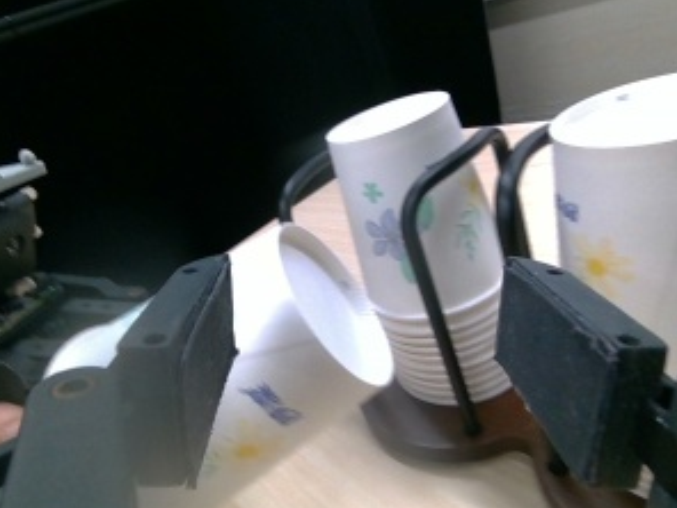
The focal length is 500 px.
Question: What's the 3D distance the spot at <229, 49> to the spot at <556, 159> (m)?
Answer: 1.342m.

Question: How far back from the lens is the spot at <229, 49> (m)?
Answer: 1.329m.

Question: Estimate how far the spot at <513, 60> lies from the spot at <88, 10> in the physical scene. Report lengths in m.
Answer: 1.286m.

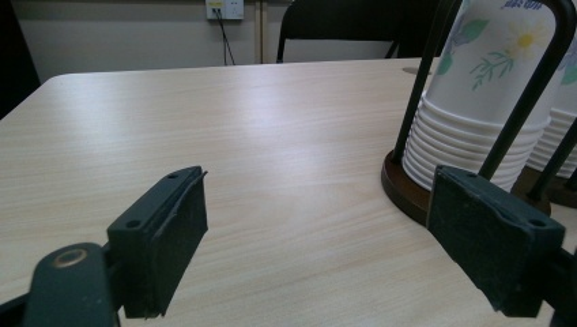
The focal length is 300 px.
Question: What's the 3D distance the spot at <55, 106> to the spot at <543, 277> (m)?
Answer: 0.418m.

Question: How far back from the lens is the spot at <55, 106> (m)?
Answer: 0.325m.

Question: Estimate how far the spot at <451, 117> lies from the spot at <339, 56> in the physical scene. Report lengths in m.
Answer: 1.534m.

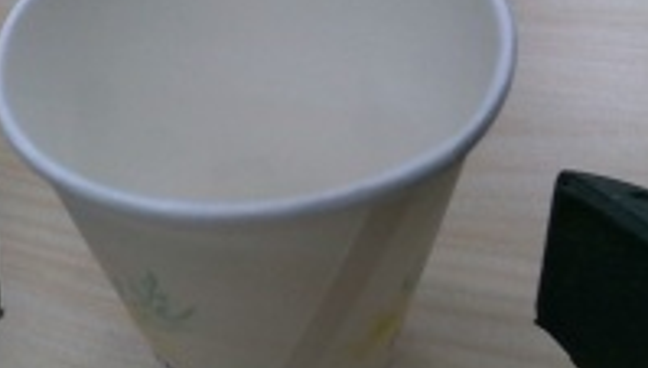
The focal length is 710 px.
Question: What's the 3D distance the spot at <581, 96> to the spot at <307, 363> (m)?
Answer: 0.130m.

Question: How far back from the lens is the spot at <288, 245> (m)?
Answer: 0.083m.

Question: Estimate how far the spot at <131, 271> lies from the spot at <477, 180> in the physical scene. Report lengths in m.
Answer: 0.114m.

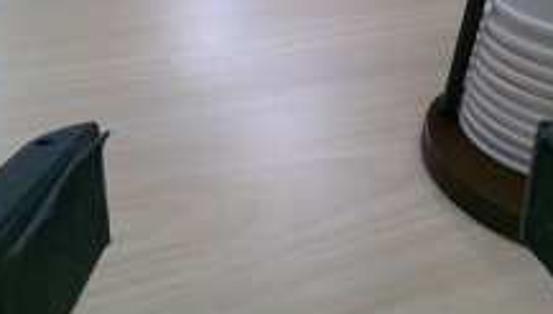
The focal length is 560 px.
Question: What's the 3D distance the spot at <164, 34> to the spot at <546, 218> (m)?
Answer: 0.265m.

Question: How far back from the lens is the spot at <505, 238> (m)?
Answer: 0.191m.

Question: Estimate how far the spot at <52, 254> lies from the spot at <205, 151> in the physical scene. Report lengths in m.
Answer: 0.152m.

